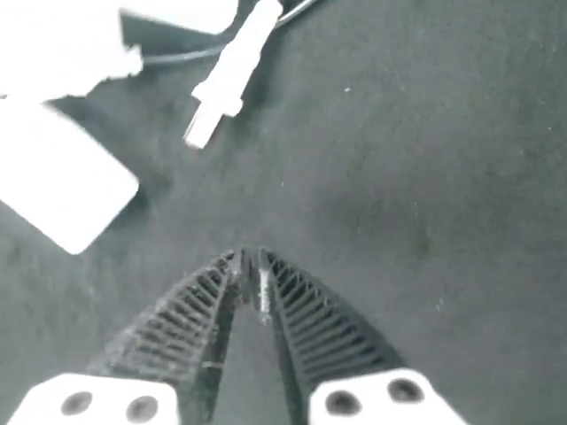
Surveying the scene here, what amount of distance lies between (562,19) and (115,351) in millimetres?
182

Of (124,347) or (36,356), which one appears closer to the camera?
(124,347)

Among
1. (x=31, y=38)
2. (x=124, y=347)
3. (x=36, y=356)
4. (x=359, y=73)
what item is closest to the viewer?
(x=124, y=347)

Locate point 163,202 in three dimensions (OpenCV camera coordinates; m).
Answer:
(-0.046, -0.002, 0.160)

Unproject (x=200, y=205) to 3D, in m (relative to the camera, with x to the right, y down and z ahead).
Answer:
(-0.031, 0.000, 0.161)

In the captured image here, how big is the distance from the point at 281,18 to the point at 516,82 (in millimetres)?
92

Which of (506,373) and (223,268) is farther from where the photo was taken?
(506,373)

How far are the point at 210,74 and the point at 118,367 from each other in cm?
10.5

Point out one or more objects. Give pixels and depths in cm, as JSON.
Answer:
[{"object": "outlet block", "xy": [62, 186], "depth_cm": 14.5}]

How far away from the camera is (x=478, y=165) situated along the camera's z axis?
16.0 cm

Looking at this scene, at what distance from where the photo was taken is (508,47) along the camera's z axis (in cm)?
14.9

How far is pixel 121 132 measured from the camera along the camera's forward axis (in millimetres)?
153

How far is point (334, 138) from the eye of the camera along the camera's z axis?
15.6cm

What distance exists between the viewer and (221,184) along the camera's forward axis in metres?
0.159

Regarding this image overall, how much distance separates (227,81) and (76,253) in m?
0.093

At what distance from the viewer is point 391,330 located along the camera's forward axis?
0.585ft

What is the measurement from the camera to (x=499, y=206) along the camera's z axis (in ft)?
0.541

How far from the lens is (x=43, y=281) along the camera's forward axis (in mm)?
167
